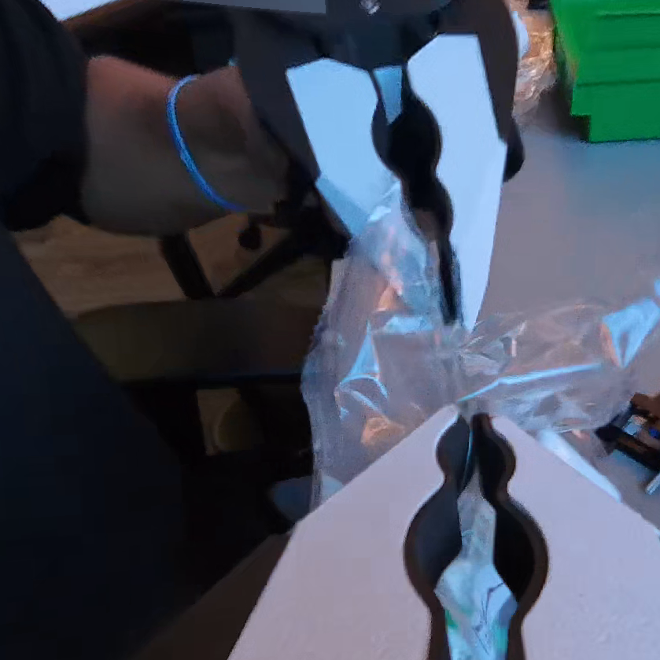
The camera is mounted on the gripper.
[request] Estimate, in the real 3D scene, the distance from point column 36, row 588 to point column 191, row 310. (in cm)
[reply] Somewhere around 32 centimeters.
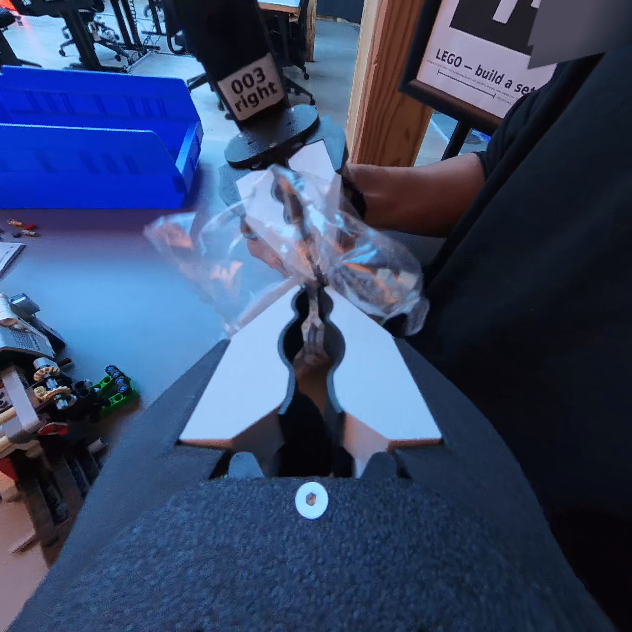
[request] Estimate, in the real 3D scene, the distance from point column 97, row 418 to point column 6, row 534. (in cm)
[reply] Somewhere around 7 centimeters.
